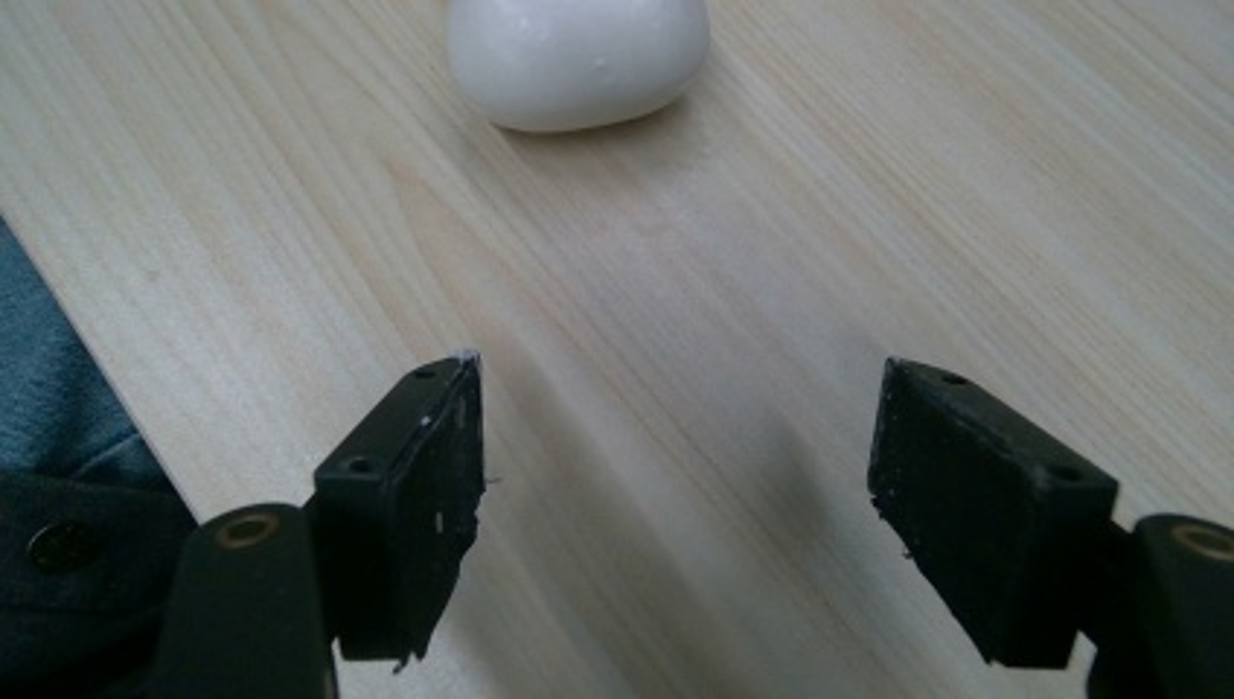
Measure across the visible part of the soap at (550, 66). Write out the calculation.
Real size ~ 4.8 cm
Endpoints: (449, 66), (702, 66)
Apparent size = 702 - 449 = 253 px
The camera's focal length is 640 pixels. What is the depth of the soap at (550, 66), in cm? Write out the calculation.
Distance from the camera = focal length * real size / apparent size = 640 * 4.8 / 253 = 12.1 cm
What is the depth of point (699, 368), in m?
0.124
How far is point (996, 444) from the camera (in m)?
0.069
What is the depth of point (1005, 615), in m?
0.067
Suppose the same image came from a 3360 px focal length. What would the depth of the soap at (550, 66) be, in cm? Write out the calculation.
Distance from the camera = focal length * real size / apparent size = 3360 * 4.8 / 253 = 63.7 cm
